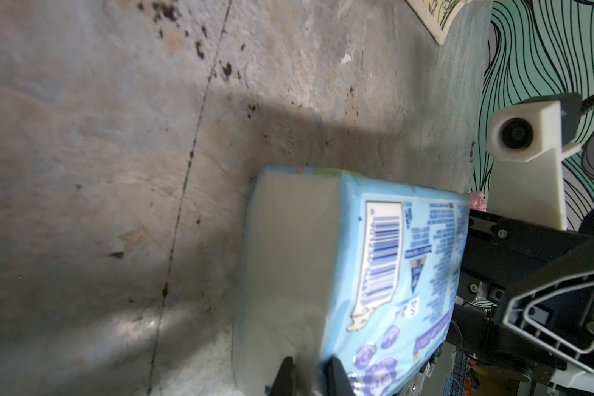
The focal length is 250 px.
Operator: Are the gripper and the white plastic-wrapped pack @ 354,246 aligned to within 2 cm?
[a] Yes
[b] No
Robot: b
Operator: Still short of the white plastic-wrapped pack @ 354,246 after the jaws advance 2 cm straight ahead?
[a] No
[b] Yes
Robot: a
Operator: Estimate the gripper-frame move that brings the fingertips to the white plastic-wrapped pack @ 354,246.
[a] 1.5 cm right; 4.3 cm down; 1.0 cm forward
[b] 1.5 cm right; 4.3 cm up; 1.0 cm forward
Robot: b
